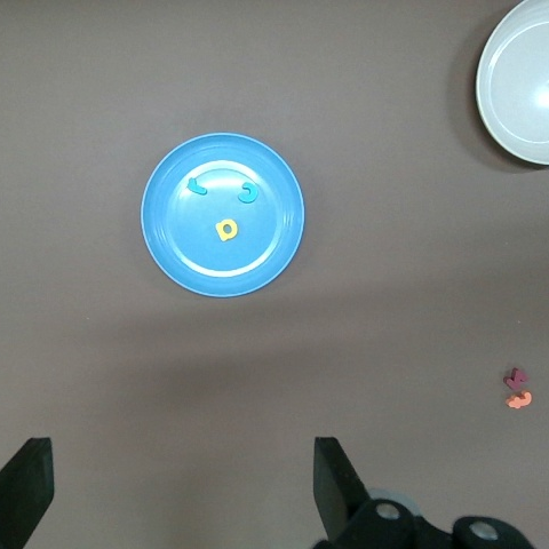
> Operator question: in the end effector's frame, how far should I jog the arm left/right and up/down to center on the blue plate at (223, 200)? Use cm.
right: 2.3 cm; up: 12.6 cm
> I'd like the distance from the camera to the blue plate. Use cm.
55.4 cm
